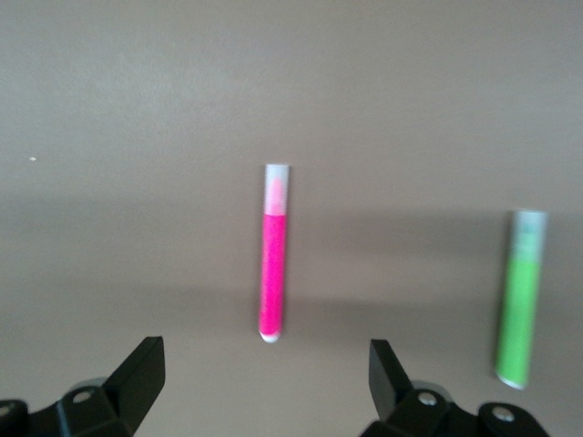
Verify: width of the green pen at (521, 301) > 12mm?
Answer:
yes
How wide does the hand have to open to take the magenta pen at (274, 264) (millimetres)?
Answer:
17mm
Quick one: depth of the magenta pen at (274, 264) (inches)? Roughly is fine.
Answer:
10in
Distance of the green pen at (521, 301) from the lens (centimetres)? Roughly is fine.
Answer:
25cm
